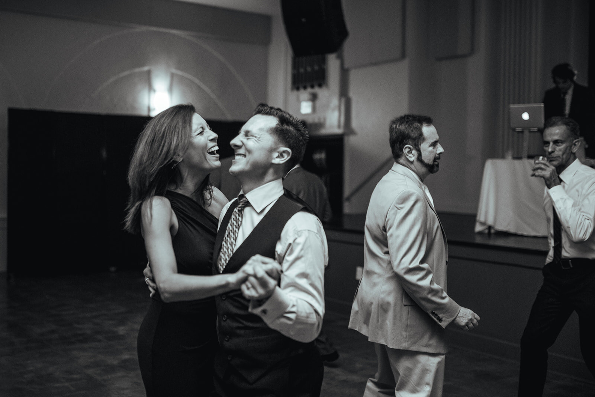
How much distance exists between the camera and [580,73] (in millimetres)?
7742

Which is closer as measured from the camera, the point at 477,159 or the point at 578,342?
the point at 578,342

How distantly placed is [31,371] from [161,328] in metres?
2.79

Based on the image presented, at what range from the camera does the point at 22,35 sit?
859 centimetres

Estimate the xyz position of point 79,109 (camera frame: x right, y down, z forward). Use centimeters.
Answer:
(-322, -131, 902)

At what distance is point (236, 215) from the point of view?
69.6 inches

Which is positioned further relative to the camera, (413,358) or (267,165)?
(413,358)

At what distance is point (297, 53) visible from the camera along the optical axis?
7.03m

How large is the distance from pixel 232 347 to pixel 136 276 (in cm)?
684

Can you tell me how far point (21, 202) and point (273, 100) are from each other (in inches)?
181

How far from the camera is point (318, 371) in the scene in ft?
5.85

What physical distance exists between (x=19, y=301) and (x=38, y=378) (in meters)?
2.71

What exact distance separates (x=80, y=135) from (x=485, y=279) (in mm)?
5914

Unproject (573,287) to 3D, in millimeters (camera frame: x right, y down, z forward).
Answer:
(1361, 437, 3008)

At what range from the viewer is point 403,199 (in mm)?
2393

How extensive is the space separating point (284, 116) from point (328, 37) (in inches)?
202

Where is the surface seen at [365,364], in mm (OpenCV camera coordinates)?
(492, 1205, 4430)

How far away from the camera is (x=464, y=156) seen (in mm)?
8453

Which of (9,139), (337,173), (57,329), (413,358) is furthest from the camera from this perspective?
(337,173)

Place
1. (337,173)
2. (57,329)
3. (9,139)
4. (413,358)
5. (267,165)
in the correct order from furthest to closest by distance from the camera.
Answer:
(337,173) → (9,139) → (57,329) → (413,358) → (267,165)

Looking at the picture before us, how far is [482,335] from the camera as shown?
15.4 feet

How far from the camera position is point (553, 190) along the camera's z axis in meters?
2.97

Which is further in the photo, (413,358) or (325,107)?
(325,107)
